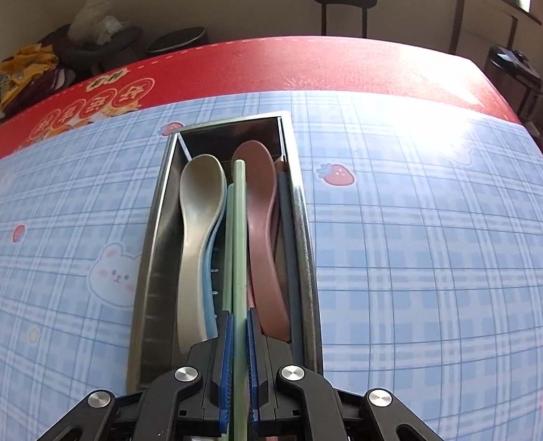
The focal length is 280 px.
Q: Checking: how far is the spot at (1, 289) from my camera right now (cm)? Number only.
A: 18.6
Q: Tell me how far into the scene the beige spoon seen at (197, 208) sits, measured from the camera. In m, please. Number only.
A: 0.186
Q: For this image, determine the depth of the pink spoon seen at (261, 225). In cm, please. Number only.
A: 17.2
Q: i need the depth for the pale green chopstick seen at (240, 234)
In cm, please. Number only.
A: 15.5
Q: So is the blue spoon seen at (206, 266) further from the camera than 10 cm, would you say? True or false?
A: true
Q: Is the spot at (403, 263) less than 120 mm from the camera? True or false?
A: false
